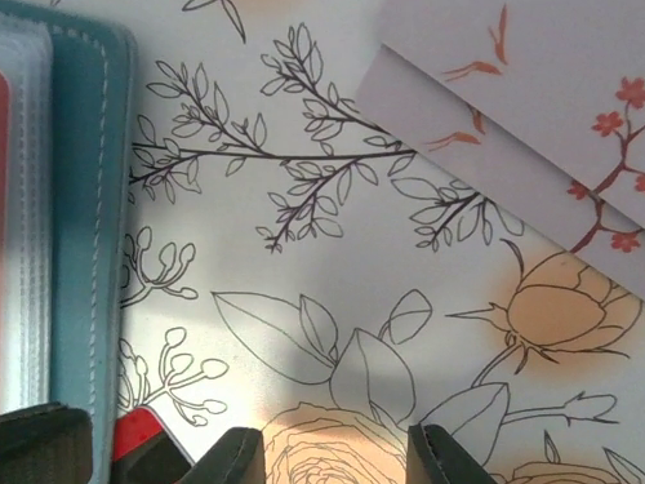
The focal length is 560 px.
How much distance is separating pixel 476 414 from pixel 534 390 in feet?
0.03

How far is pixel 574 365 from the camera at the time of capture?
82 millimetres

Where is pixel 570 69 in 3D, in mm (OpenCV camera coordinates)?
(32, -22, 71)

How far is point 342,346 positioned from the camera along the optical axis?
3.73 inches

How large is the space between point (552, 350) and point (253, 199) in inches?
2.09

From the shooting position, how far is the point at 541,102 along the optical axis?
0.07 m

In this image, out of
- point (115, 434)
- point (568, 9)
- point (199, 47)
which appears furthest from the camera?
point (115, 434)

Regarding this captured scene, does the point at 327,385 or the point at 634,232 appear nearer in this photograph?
the point at 634,232

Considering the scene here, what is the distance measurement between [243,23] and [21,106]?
1.56 inches

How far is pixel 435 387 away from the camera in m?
0.09

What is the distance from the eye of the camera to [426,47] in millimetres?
76

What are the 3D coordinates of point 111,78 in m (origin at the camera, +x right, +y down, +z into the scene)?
(-0.034, -0.026, 0.091)

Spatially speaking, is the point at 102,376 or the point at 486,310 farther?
the point at 102,376

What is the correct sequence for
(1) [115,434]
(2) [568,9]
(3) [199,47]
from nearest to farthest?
(2) [568,9] < (3) [199,47] < (1) [115,434]

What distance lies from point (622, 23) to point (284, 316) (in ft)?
0.22

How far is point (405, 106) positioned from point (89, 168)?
0.05 metres

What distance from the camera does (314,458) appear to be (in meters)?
0.10

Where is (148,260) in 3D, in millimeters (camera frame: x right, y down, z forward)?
(-32, 3, 104)

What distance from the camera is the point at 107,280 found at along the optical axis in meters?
0.10

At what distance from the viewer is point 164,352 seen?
0.11 metres

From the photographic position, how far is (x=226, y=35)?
0.287ft

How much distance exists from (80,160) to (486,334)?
0.07 meters
